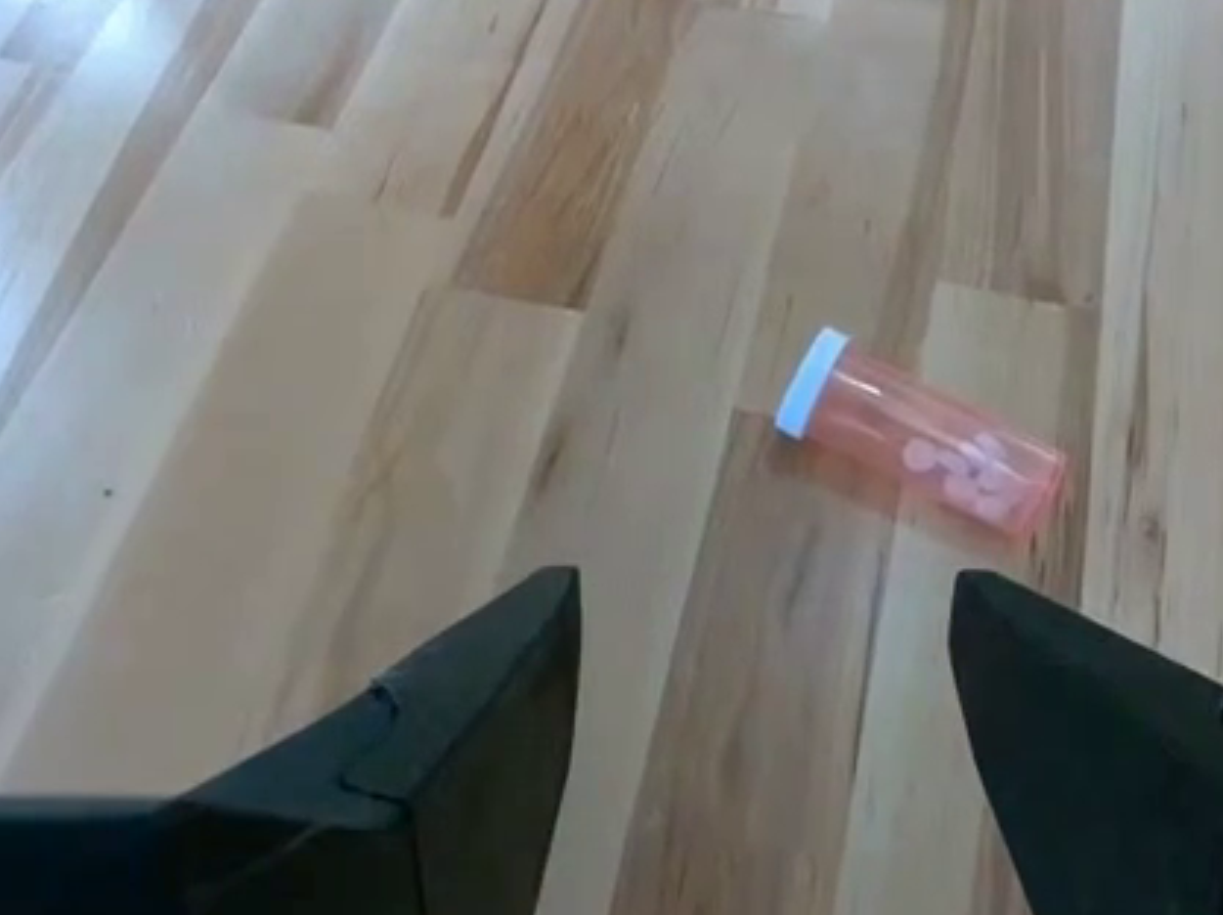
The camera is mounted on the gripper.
For grasp planning: is the width of the pink bottle less than 4 cm? True or false? Answer: true
For horizontal centring in the photo, must the pink bottle travel left or right? Answer: left
To be centred horizontally in the shot, must the white cap at pixel 825,350 move to the right or to the left? Answer: left
